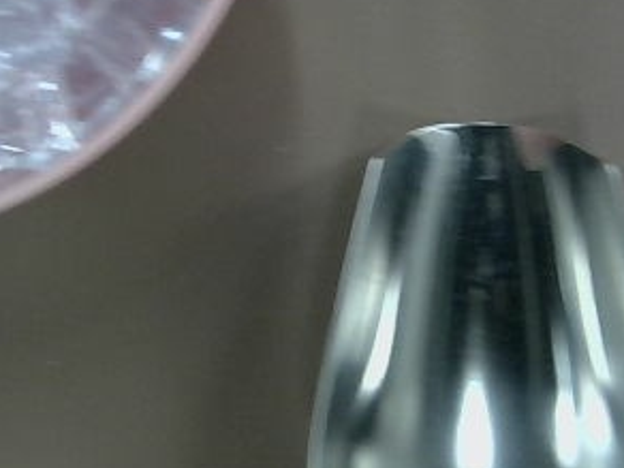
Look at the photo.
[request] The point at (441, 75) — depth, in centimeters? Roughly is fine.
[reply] approximately 31 centimetres
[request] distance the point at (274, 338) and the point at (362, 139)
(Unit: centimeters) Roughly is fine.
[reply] approximately 7 centimetres
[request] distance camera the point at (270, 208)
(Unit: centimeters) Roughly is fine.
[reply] approximately 31 centimetres
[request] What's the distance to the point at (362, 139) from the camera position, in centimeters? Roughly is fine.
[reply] approximately 31 centimetres
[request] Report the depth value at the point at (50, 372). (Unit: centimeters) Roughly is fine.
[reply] approximately 32 centimetres
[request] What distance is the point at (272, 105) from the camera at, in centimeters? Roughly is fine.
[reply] approximately 31 centimetres
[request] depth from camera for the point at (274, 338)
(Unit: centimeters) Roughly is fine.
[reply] approximately 32 centimetres
